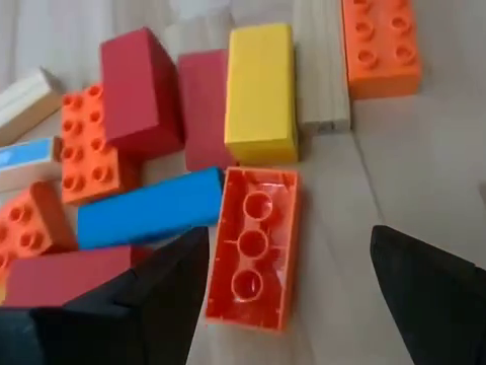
If the gripper must move away from the red block at (142, 121), should it shift right or left in this view? right
In the camera's view, which direction should the gripper travel to get farther from the orange block at (383, 57), left or right? left
Using top-left origin pixel coordinates, which of the orange block at (383, 57) or the yellow block at (259, 117) has the maximum vertical coordinate? the yellow block
If a robot that mixes up left and right were told to grab the one on the right in this view, which of the orange block at (383, 57) or the red block at (142, 121) would it grab? the red block
If you scatter-plot the objects' pixel coordinates on matplotlib's default y-up axes without inverting them, which of the yellow block at (259, 117) or the orange block at (383, 57) is plotted higher? the yellow block
